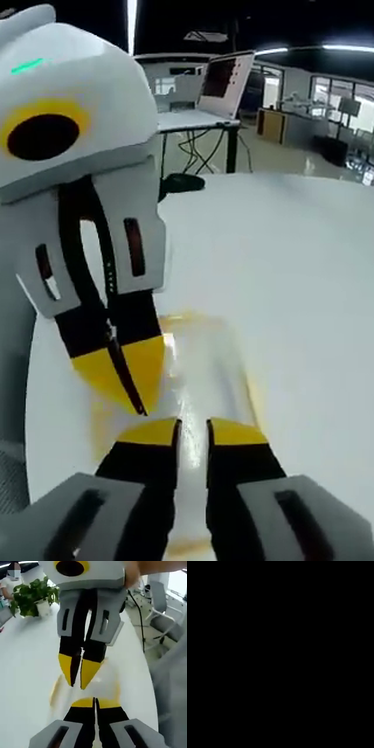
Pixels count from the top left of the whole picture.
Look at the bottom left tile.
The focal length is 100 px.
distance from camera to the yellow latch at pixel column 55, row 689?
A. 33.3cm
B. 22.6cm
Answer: B
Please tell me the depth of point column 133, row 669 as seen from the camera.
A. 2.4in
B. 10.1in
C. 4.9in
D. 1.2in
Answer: B
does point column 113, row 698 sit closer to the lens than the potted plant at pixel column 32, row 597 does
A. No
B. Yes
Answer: B
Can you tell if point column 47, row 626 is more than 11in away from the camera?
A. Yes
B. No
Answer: A
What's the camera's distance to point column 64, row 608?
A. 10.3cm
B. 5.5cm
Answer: A
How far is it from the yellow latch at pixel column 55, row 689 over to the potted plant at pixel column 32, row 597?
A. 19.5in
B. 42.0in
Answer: A
